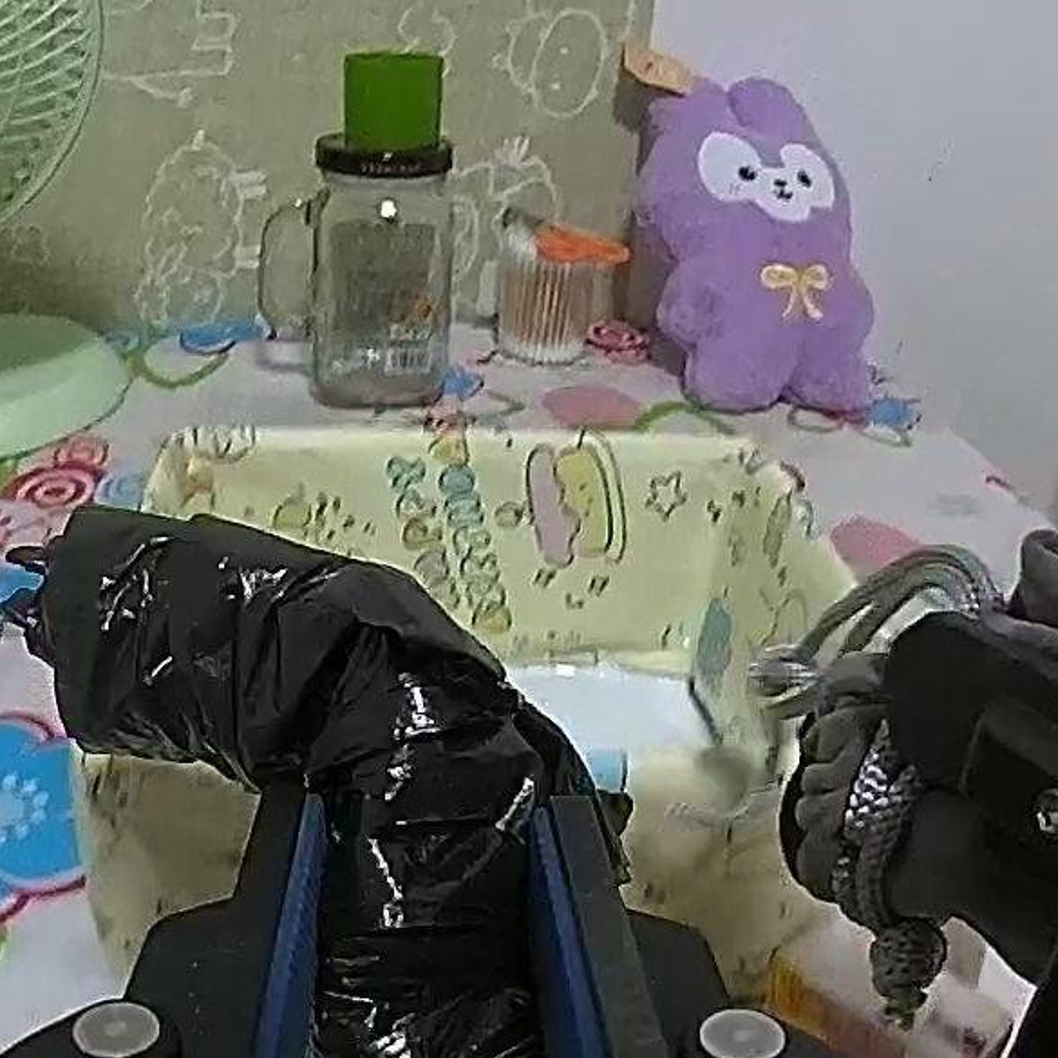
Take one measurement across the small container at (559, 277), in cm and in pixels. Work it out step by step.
True span: about 6.5 cm
Opposite edges: (498, 279), (604, 310)
Span in pixels = sqrt((604 - 498)^2 + (310 - 279)^2) = 110 px
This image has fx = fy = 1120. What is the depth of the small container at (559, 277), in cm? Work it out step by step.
Distance = focal length * true span / span in pixels = 1120 * 6.5 / 110 = 66.2 cm
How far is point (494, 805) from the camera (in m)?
0.114
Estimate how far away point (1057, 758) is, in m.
0.096
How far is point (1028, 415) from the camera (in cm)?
83.5
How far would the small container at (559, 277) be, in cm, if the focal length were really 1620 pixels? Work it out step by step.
Distance = focal length * true span / span in pixels = 1620 * 6.5 / 110 = 95.7 cm
